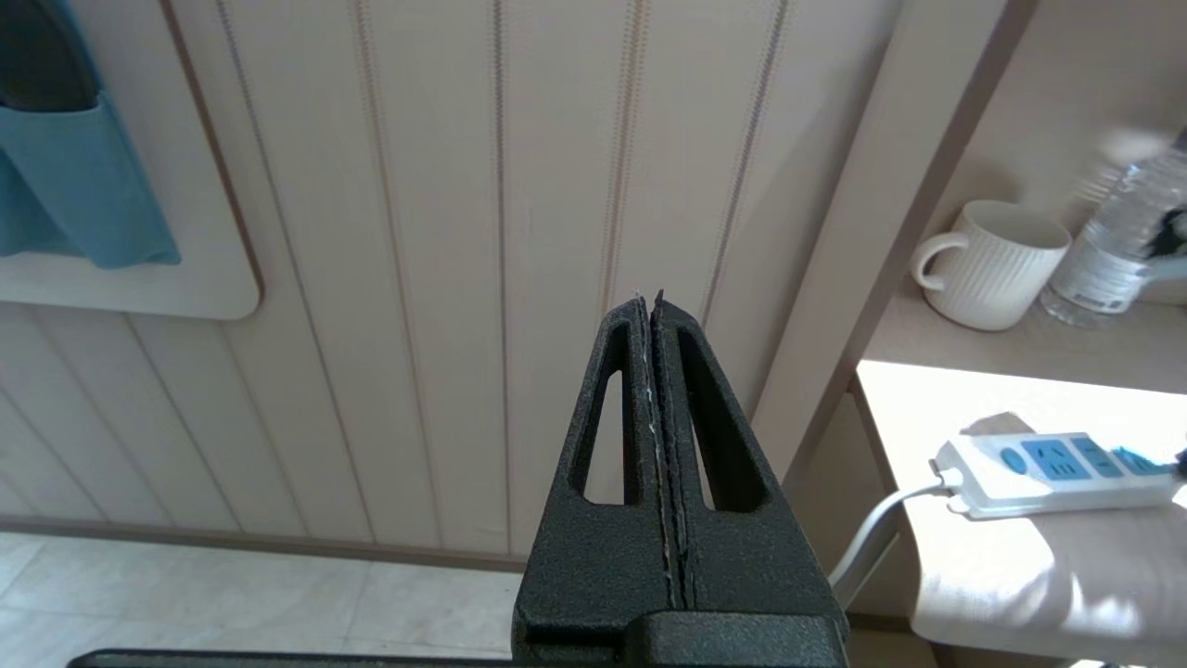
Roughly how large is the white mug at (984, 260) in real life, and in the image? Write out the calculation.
Physical size ≈ 12.2 cm
Edge pixels: (946, 316), (1021, 208)
Size in pixels = √((1021 − 946)² + (316 − 208)²) = 131 px
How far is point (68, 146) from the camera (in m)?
0.56
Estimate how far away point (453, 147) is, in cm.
58.9
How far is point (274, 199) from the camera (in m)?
0.64
